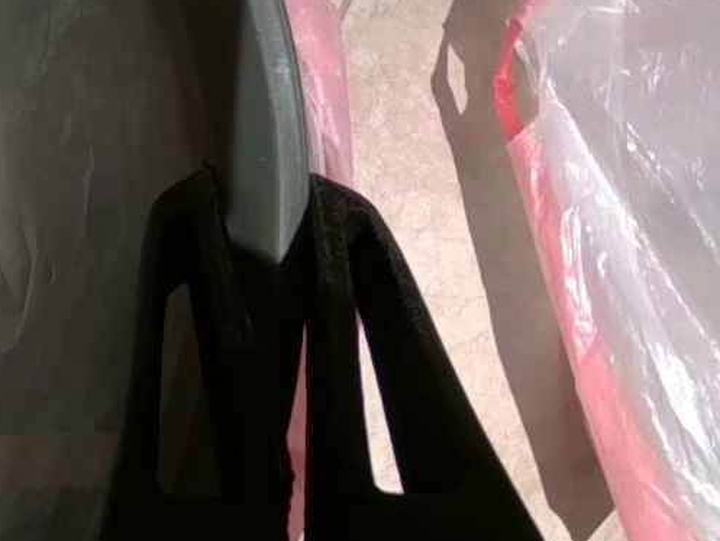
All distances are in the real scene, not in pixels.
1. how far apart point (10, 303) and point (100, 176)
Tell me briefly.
The distance of point (10, 303) from point (100, 176) is about 1.0 in.
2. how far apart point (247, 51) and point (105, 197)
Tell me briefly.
The distance of point (247, 51) from point (105, 197) is about 1.1 in.
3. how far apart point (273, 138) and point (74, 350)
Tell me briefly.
The distance of point (273, 138) from point (74, 350) is about 1.5 in.
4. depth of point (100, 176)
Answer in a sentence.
In this image, the depth of point (100, 176) is roughly 4.6 in.
